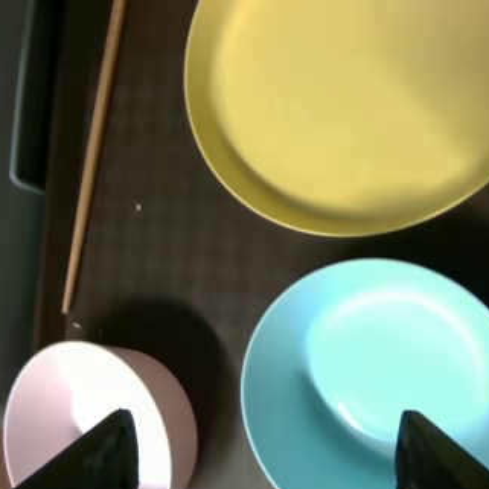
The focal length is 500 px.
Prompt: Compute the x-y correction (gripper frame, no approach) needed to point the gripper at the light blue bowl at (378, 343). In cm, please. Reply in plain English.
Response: Aligning the claw with the light blue bowl at (378, 343) in the tool frame takes 5.7 centimetres to the right and 6.2 centimetres down.

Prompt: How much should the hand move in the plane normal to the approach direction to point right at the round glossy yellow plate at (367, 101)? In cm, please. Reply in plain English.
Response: The in-plane displacement from the gripper axis to the round glossy yellow plate at (367, 101) amounts to 5.3 centimetres to the right and 4.6 centimetres up.

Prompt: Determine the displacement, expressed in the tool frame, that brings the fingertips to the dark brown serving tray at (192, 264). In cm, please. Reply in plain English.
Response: The TCP reaches the dark brown serving tray at (192, 264) after a tool-frame translation of 4.1 centimetres to the left, 4.5 centimetres down and 19.4 centimetres forward.

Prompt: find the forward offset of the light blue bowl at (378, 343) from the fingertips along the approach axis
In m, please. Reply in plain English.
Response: Along where the gripper points, the separation between its tips and the light blue bowl at (378, 343) is 0.136 metres.

